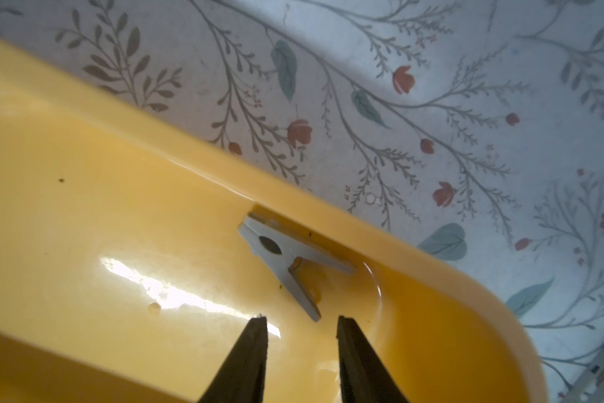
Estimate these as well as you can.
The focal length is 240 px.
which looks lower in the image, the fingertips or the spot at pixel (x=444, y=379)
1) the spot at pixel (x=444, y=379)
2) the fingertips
1
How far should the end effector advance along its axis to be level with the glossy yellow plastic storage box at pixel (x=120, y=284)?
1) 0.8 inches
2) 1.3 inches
1
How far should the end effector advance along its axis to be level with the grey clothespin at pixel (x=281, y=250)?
1.0 inches
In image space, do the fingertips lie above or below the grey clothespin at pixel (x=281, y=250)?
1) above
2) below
2
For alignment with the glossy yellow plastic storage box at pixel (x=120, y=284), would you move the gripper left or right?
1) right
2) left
2
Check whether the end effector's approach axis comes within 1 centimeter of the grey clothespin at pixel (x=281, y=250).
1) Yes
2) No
2
